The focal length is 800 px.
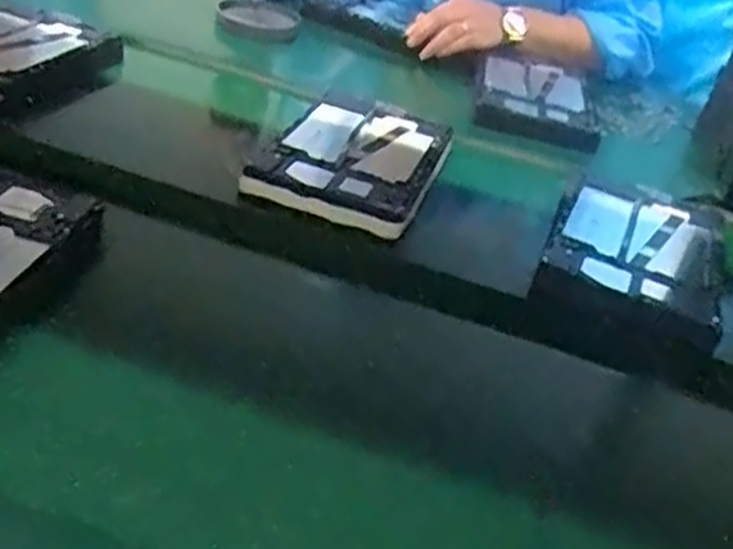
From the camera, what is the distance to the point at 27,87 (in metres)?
0.83

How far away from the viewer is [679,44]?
1.31 metres

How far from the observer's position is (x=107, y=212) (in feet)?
2.05

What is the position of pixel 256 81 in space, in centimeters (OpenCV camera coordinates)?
(-15.5, -27.1, 111.7)

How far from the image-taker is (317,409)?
663mm

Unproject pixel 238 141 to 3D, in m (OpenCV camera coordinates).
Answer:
(-0.180, -0.186, 1.117)

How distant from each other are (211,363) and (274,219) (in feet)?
0.45

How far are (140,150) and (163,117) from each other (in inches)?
2.06

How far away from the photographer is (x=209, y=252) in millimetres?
634

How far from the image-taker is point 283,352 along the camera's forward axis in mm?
660

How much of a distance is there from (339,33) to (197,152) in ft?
0.88

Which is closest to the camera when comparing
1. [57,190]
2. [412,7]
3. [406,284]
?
[57,190]

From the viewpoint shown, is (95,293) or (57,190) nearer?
(95,293)

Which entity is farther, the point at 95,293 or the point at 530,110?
the point at 530,110

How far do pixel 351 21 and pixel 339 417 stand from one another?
2.196 feet

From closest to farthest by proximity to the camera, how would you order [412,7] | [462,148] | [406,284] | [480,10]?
[406,284] < [462,148] < [480,10] < [412,7]

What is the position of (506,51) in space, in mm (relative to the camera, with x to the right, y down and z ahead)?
(200, -318, 1145)

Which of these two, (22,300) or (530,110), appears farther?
(530,110)

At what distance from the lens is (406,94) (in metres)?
1.10

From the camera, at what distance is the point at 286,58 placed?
3.684ft

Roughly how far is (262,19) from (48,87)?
0.31 metres

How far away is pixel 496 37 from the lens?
109.6cm

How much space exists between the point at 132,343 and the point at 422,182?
319 millimetres
